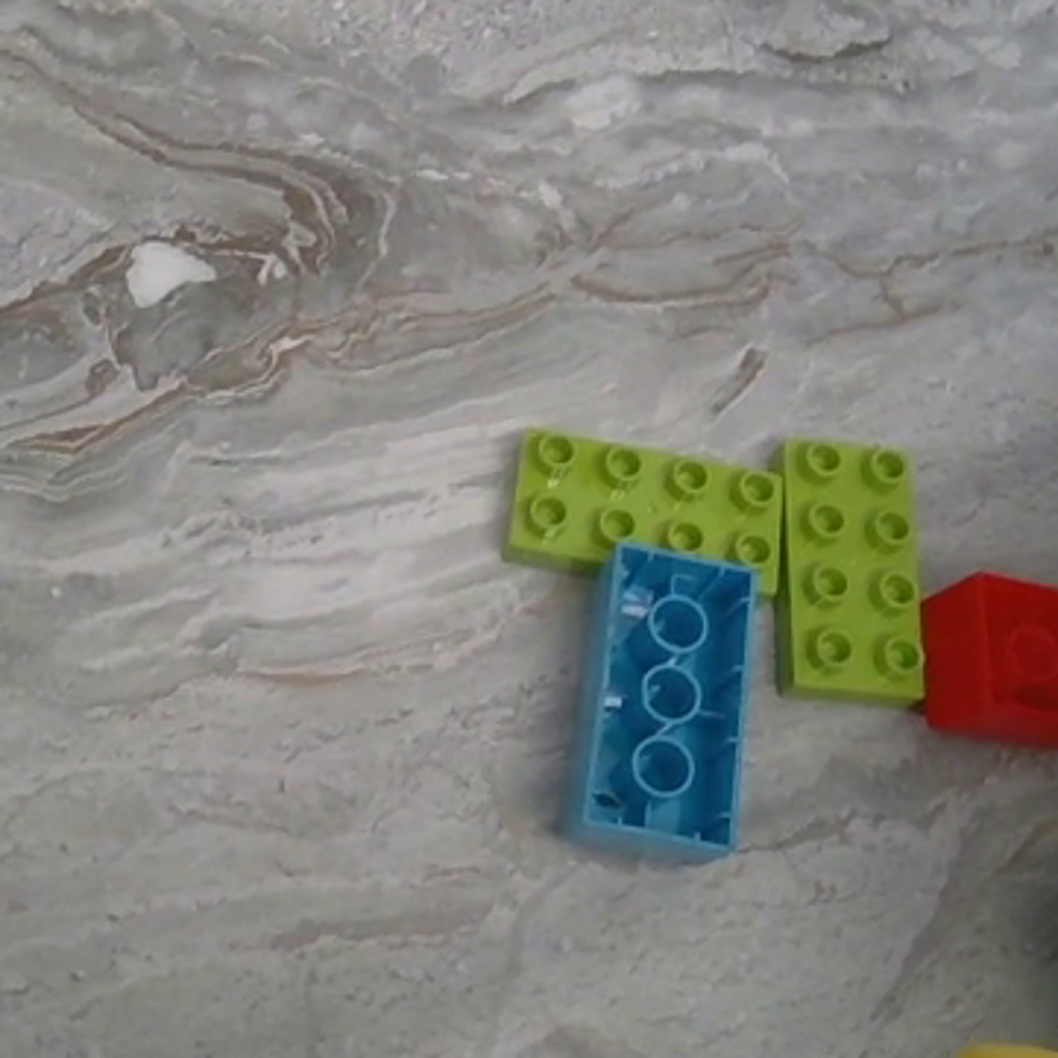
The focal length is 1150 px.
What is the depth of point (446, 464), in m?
0.279
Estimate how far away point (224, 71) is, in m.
0.310
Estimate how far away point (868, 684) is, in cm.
25.9
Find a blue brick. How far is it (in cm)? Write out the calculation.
Location: (672, 616)
Edges: (580, 692), (743, 711)
Size in the image = √((743 − 580)² + (711 − 692)²) = 164 px
Physical size ≈ 3.4 cm
Depth = focal length × physical size ÷ size in the image = 1150 × 3.4 ÷ 164 = 23.8 cm
